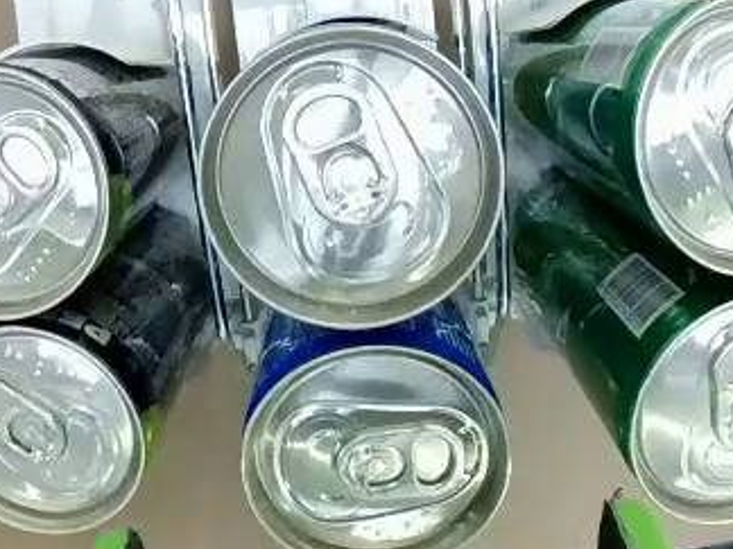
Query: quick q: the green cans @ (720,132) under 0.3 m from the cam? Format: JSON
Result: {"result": true}
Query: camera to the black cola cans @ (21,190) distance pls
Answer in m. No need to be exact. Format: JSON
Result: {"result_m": 0.15}
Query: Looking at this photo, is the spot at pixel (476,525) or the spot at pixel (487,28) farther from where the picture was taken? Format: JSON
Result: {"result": "spot at pixel (487,28)"}
